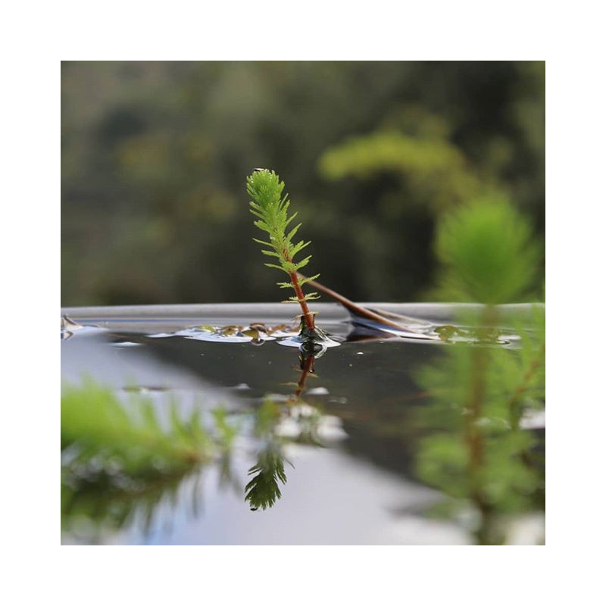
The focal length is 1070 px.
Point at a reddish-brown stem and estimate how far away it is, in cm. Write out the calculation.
Pixel: (300, 295)
Edges: (284, 250), (313, 329)
Apparent size = √((313 − 284)² + (329 − 250)²) = 84 px
Actual size ≈ 4.0 cm
Distance = focal length × actual size ÷ apparent size = 1070 × 4.0 ÷ 84 = 51.0 cm
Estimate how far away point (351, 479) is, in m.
0.348
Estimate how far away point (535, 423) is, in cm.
37.5
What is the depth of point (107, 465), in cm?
34.1
